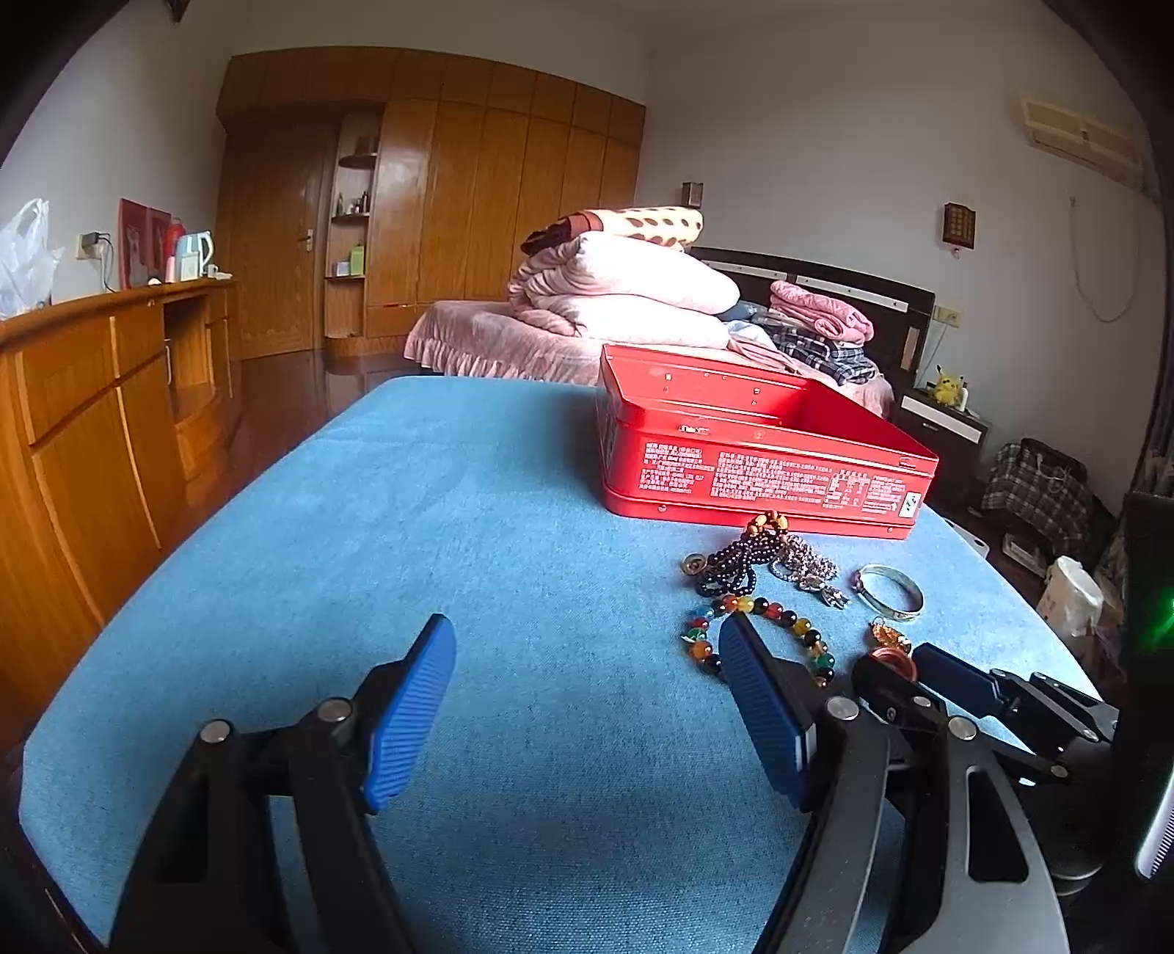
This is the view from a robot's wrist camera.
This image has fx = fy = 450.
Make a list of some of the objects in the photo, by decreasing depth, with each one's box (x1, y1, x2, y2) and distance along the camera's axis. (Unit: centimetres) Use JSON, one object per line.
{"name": "yellow plush toy", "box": [930, 365, 965, 408], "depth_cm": 159.5}
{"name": "black nightstand", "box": [891, 390, 990, 509], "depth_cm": 154.7}
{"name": "pink folded quilt", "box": [770, 280, 874, 345], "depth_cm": 153.5}
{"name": "pink folded quilt", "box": [514, 294, 729, 349], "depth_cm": 123.2}
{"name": "pink folded quilt", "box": [507, 232, 739, 315], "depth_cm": 108.0}
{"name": "red tin box", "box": [597, 344, 938, 539], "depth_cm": 24.5}
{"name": "colorful bead bracelet", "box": [681, 594, 836, 688], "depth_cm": 17.2}

